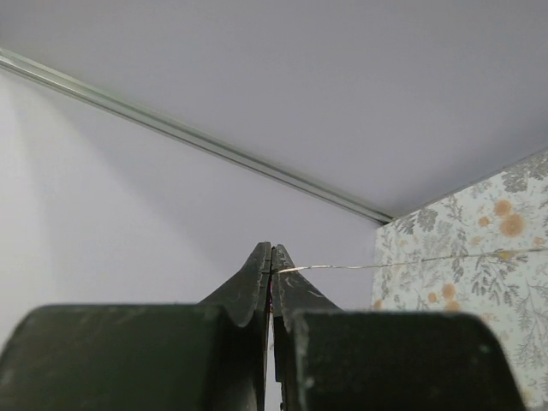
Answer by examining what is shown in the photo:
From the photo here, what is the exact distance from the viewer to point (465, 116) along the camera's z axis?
0.57 meters

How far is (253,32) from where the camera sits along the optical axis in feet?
1.71

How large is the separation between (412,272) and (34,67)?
3.029ft

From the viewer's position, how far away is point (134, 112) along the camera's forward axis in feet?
2.48

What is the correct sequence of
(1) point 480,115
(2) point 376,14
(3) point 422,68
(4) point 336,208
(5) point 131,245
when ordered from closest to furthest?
(2) point 376,14 < (3) point 422,68 < (1) point 480,115 < (5) point 131,245 < (4) point 336,208

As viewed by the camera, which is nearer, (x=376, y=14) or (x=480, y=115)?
(x=376, y=14)

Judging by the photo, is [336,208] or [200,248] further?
[336,208]

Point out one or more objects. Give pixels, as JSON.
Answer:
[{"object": "thin metallic wire", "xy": [385, 266]}]

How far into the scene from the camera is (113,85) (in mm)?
699

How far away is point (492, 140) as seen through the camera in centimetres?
59.9

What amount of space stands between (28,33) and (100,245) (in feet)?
1.41

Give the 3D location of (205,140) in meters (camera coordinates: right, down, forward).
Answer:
(-0.163, -0.159, 0.785)

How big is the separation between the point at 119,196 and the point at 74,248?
0.13 meters

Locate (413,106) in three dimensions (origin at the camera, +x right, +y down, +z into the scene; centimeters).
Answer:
(23.9, -17.7, 57.5)

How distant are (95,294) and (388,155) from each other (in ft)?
2.06

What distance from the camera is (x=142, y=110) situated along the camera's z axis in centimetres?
75.8

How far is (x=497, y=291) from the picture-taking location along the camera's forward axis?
0.53 m

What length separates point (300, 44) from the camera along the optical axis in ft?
1.71
